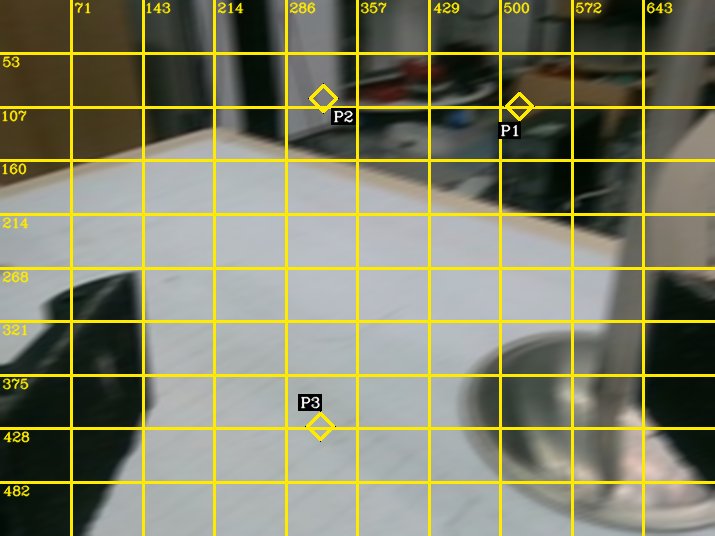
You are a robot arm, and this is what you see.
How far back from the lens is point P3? It's 0.33 m away.
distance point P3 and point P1 ~2.66 m
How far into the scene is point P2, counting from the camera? Looks like 2.62 m.
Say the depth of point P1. Looks like 2.76 m.
